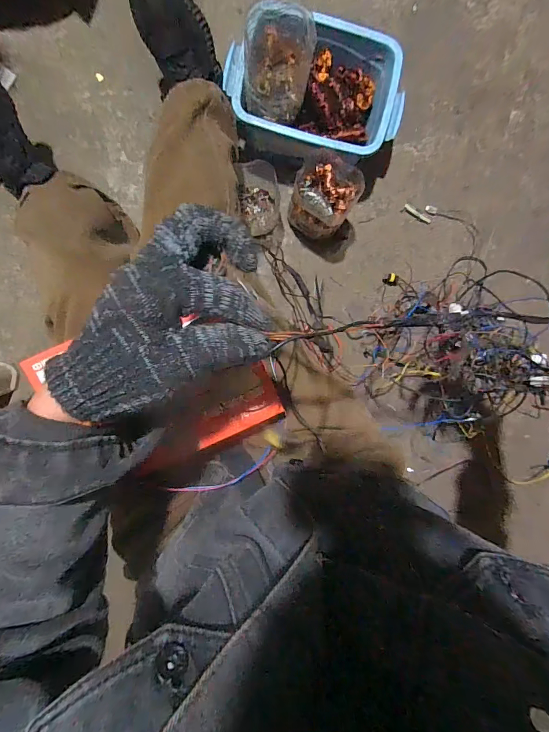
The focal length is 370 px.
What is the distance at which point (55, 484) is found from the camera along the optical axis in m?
0.205

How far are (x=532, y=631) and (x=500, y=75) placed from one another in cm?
97.3

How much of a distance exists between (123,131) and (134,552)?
30.40 inches

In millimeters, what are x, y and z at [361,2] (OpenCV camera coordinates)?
(173, -721, 722)

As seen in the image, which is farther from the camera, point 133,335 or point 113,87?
point 113,87

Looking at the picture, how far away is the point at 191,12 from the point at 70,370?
694mm

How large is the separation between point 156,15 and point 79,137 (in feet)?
0.885

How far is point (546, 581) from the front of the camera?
21.4cm

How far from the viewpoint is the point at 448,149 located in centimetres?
75.6

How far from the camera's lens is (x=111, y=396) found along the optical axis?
0.648 ft

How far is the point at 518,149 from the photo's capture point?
2.530 feet

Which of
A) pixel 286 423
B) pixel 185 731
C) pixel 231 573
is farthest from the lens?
pixel 286 423

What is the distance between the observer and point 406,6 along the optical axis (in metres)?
0.727

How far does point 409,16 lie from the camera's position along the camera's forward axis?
72.9cm

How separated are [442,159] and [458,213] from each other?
116mm

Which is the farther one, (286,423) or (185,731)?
(286,423)

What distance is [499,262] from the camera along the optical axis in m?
0.792

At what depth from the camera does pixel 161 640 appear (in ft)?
0.639

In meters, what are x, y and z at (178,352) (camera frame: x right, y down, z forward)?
(-0.053, -0.008, 0.201)

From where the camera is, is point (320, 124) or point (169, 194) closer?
point (169, 194)

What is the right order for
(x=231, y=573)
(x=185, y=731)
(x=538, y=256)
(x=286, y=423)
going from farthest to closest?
(x=538, y=256) > (x=286, y=423) > (x=231, y=573) > (x=185, y=731)

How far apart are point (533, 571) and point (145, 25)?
2.800ft

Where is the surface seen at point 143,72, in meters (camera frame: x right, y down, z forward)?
(-0.259, -0.579, 0.721)
